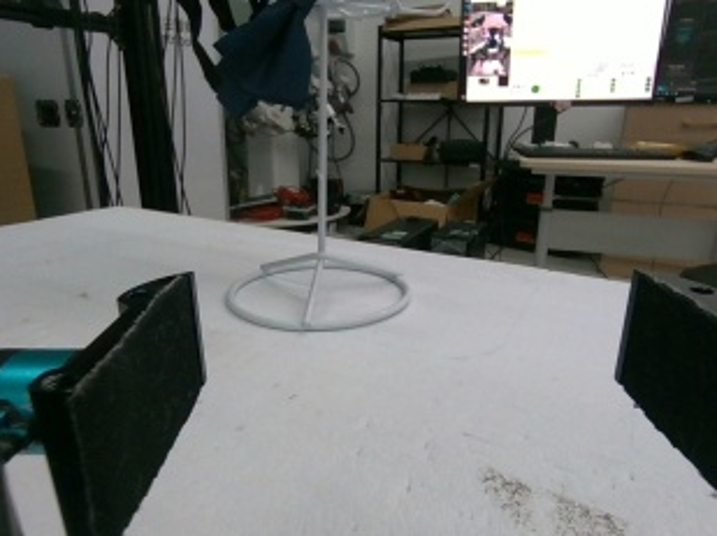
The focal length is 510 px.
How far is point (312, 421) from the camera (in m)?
0.230
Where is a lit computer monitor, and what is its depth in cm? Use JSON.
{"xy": [565, 45], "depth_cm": 156.1}
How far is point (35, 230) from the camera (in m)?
0.580
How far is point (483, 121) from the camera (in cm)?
286.6
